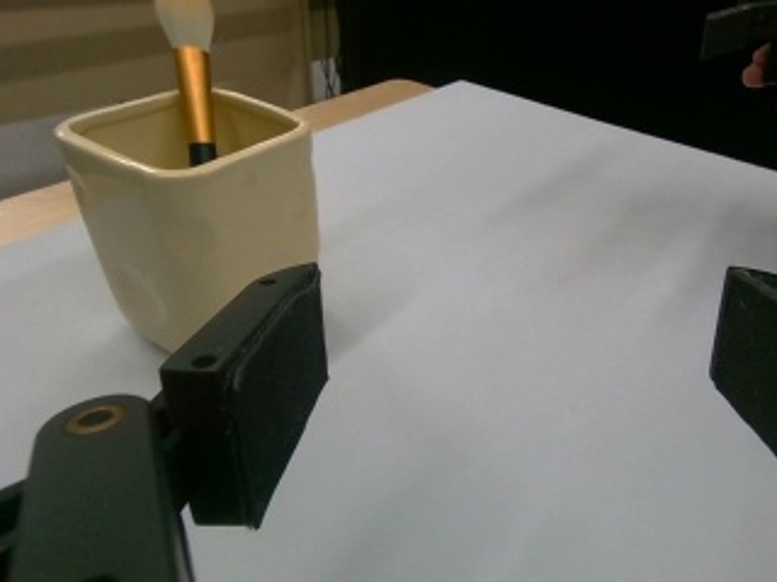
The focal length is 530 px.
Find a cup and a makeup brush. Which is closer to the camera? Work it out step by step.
Cup: pixel (195, 229), depth ≈ 20.9 cm
Makeup brush: pixel (193, 66), depth ≈ 25.2 cm
Comparison: 20.9 < 25.2
Closer: cup
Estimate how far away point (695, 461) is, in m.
0.253
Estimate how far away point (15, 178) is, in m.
1.721
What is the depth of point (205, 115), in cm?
25.5
